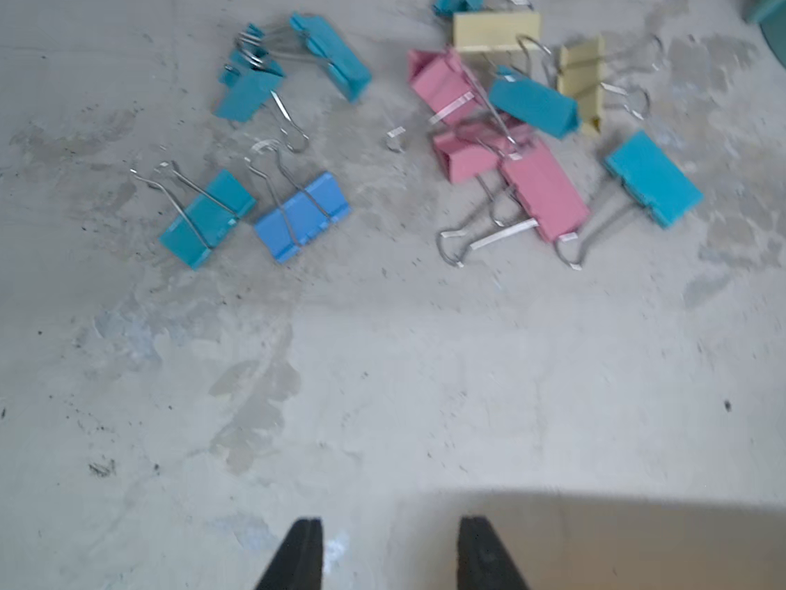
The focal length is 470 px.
Which horizontal and vertical shift centers the end effector on the blue clip located at (521, 97) in centimeters? No need to be exact. Leave out the unit. Positive means right and up.

(7, 5)

Does the teal binder clip located at (200, 228) appear on the left or right relative to the tool tip?

left

